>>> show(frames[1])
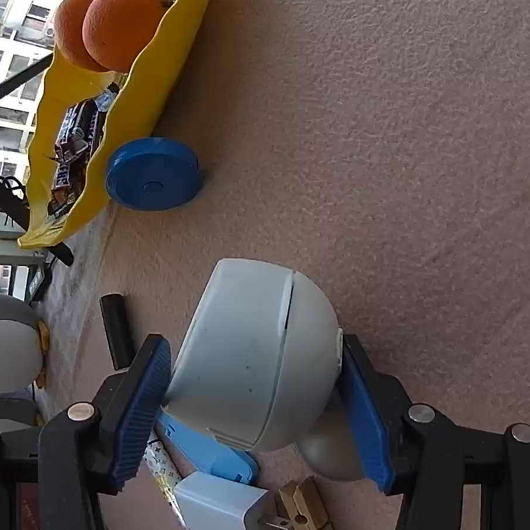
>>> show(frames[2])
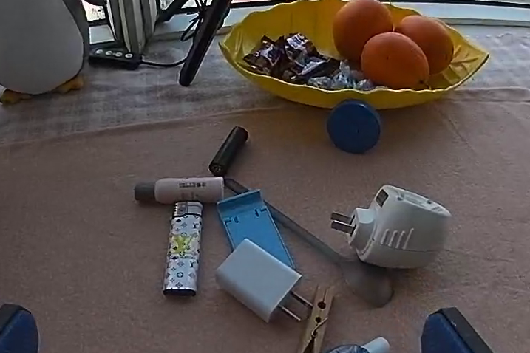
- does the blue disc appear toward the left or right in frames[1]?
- Left
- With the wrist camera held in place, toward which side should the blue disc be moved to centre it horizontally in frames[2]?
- Left
